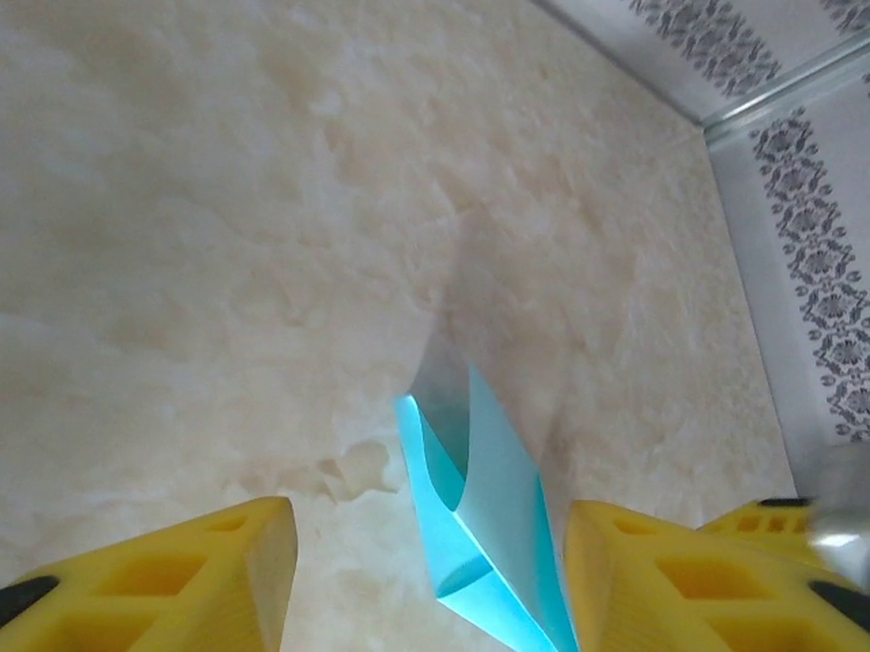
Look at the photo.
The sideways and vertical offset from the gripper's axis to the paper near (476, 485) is 22 millimeters to the right and 101 millimeters down.
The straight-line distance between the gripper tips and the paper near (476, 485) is 160 millimeters.
